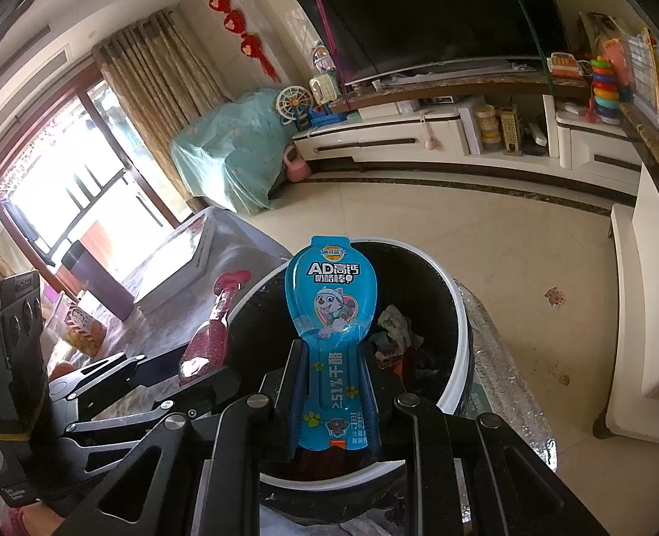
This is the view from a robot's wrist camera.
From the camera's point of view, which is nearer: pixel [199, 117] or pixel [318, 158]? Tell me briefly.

Comparing pixel [199, 117] with pixel [318, 158], the nearer to the camera is pixel [318, 158].

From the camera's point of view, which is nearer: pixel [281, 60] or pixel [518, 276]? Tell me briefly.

Comparing pixel [281, 60] with pixel [518, 276], the nearer to the camera is pixel [518, 276].

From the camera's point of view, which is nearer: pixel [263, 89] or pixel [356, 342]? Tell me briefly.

Comparing pixel [263, 89] with pixel [356, 342], the nearer to the camera is pixel [356, 342].

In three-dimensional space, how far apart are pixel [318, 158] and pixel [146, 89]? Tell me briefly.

A straight line from pixel [318, 158] to pixel [146, 89] would be 1.70 meters long.

